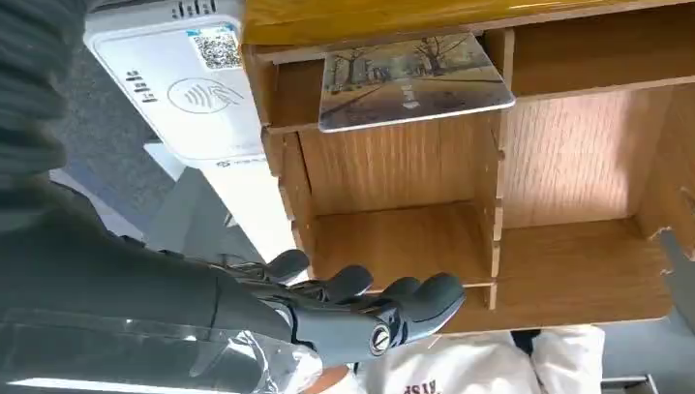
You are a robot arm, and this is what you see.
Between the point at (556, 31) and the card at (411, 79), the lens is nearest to the card at (411, 79).
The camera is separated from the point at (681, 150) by 0.207 m.
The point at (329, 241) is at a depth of 0.250 m.
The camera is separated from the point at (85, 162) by 1.571 m.
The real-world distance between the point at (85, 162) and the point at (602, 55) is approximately 1.786 m.
